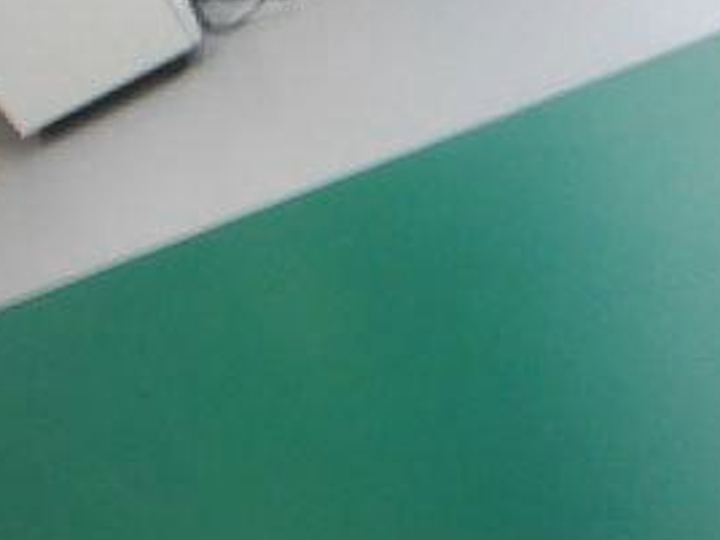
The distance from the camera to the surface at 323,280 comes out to 0.65 meters.
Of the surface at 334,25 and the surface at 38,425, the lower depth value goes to the surface at 38,425.
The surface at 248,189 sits 2.03 meters from the camera.
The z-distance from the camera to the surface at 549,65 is 1.91 meters.
